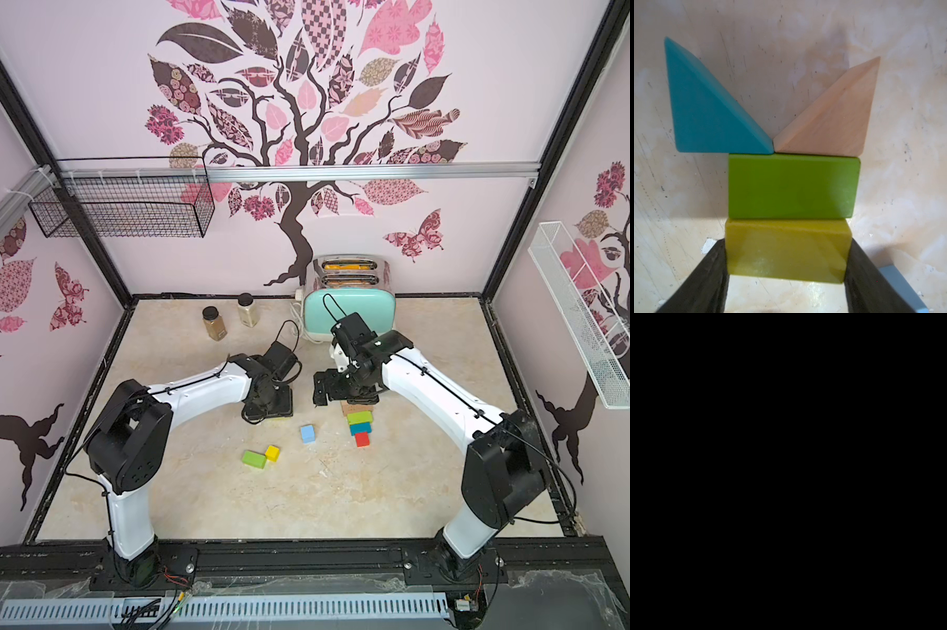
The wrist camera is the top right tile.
Question: In the wrist view, how should the gripper be shifted to sit in line with the yellow bar located at (787, 235)? Use cm.
Answer: Right 0 centimetres and up 2 centimetres

